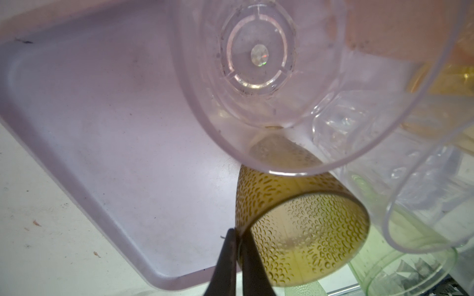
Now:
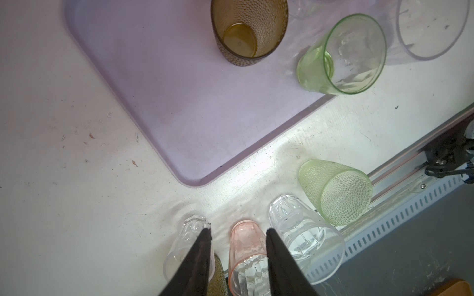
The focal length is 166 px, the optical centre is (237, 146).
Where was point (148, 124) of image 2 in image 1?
[119, 224]
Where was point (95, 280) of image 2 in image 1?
out of view
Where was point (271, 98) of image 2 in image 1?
hidden
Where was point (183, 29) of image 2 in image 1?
[192, 129]
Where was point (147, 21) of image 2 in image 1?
[137, 107]
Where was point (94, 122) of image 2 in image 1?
[40, 210]
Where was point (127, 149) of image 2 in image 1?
[87, 241]
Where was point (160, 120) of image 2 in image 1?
[138, 221]
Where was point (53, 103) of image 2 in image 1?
out of view
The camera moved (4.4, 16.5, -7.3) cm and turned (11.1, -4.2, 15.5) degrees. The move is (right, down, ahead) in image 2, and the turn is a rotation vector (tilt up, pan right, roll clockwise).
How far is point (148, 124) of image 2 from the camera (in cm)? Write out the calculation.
Same point in image 1: (119, 224)
Lens distortion: small
Corrected for the turn = (119, 224) rotated by (-11.1, 4.2, -15.5) degrees = (153, 294)
Shift in y = 294 - 124 = 170 px
Pixels from centre = 294 - 146 = 148 px
Depth = (focal length · move down - pixels from centre · move ahead) / shift = (166 · 16.5 - 148 · (-7.3)) / 170 = (2739 - (-1080.4)) / 170 = 3819.4 / 170 = 22.5 cm
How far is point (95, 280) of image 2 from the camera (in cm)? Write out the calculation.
Same point in image 1: out of view, so can't triangulate
Estimated depth ≈ 27.1 cm
